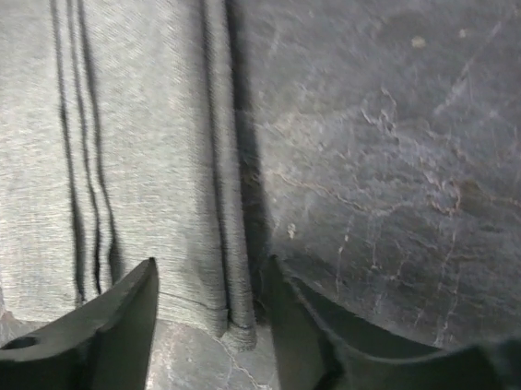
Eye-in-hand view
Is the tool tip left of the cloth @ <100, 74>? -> nope
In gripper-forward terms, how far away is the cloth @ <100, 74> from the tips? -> 85 millimetres
